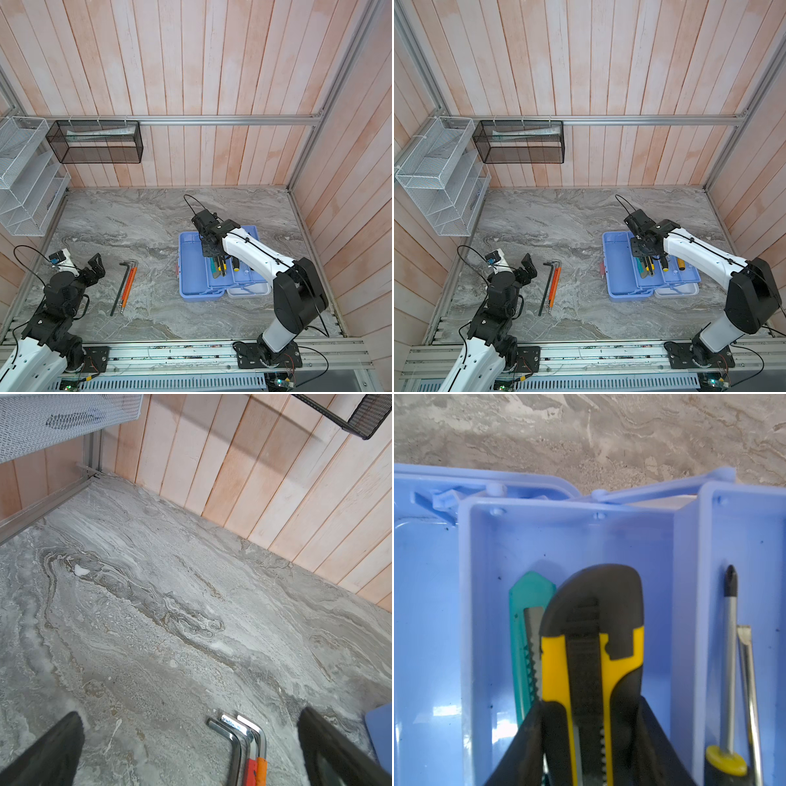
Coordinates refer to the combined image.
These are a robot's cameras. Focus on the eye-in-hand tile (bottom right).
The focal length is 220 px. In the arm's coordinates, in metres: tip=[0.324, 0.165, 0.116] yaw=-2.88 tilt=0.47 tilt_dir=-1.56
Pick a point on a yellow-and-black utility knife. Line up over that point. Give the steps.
Yellow-and-black utility knife: at (589, 648)
Spot straight below the gripper: (579, 711)
Error right in the image ≈ 0.000 m
Error up in the image ≈ 0.032 m
Image right, in the arm's axes = (cos(yaw), sin(yaw)) = (cos(-2.88), sin(-2.88)) = (-0.966, -0.259)
Image up, in the arm's axes = (-sin(yaw), cos(yaw)) = (0.259, -0.966)
Move = error right × image right + error up × image up = 0.000 × (-0.966, -0.259) + 0.032 × (0.259, -0.966) = (0.008, -0.031) m
Target = tip + move = (0.324, 0.165) + (0.008, -0.031) = (0.332, 0.134) m
Length of the move = √(0.008² + (-0.031)²) = 0.032 m
Lined up already (within 0.02 m)? 0.032 ≥ 0.02, so no
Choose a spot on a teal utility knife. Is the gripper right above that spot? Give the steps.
Teal utility knife: at (522, 632)
Spot straight below the gripper: (579, 711)
Error right in the image ≈ -0.026 m
Error up in the image ≈ 0.031 m
Image right, in the arm's axes = (cos(yaw), sin(yaw)) = (cos(-2.88), sin(-2.88)) = (-0.966, -0.259)
Image up, in the arm's axes = (-sin(yaw), cos(yaw)) = (0.259, -0.966)
Move = error right × image right + error up × image up = -0.026 × (-0.966, -0.259) + 0.031 × (0.259, -0.966) = (0.033, -0.023) m
Target = tip + move = (0.324, 0.165) + (0.033, -0.023) = (0.357, 0.142) m
Length of the move = √(0.033² + (-0.023)²) = 0.040 m
Lined up (within 0.02 m)? 0.040 ≥ 0.02, so no
